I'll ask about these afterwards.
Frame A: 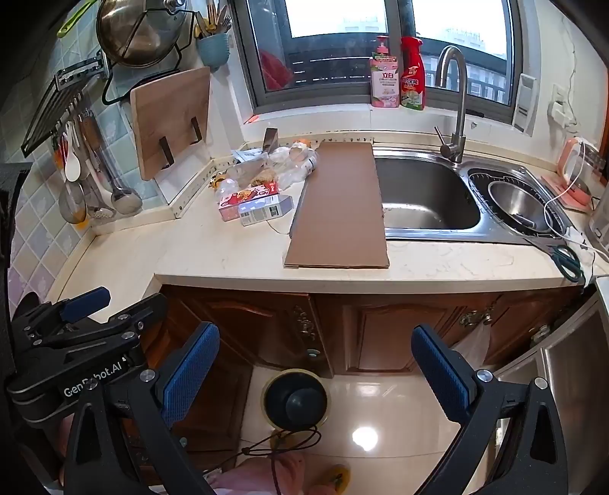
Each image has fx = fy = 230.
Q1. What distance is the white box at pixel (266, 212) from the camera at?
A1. 50.2 cm

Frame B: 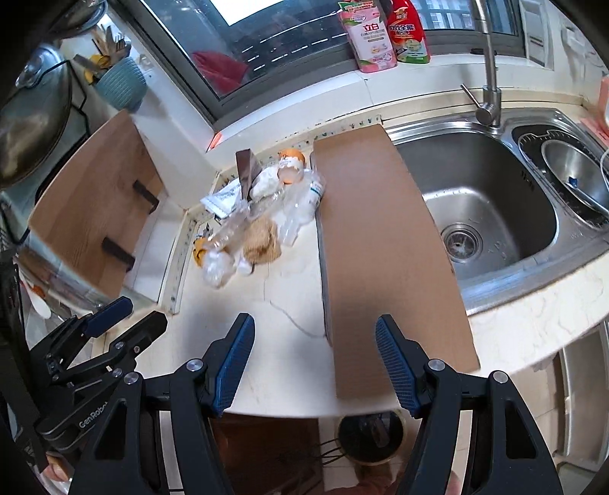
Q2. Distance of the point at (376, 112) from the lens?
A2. 47.7 cm

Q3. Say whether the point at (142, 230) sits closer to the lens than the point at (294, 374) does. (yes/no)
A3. No

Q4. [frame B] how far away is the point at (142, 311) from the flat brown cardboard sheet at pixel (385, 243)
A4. 56.1 cm

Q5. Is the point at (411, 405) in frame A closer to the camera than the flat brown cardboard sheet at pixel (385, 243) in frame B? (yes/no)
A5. No

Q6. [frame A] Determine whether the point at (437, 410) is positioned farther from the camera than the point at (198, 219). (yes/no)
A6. Yes

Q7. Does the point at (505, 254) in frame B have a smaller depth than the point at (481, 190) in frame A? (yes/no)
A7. Yes

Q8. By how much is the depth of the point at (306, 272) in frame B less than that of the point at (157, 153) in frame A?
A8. 9.1 cm

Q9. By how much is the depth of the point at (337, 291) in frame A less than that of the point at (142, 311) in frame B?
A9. 7.0 cm

